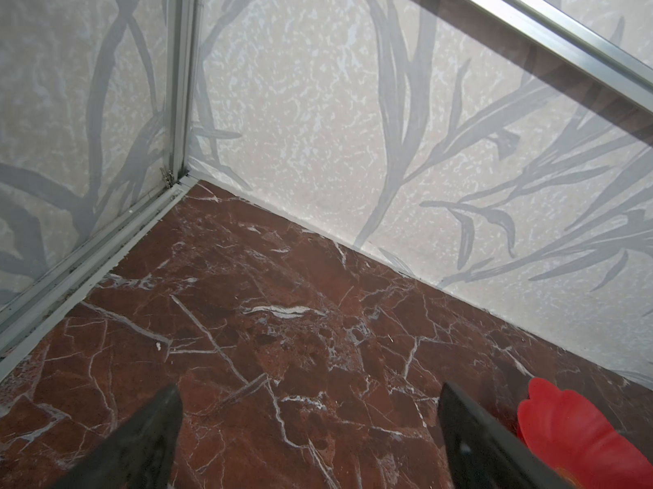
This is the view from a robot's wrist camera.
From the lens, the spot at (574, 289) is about 0.583 metres away.
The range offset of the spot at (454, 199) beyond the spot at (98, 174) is 0.149 metres.
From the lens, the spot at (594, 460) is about 0.441 metres away.
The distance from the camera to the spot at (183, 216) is 0.422 metres.
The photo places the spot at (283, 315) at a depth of 0.387 metres.
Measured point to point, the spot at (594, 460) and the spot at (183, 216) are 0.719 metres apart.
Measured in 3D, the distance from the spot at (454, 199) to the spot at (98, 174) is 0.562 metres.
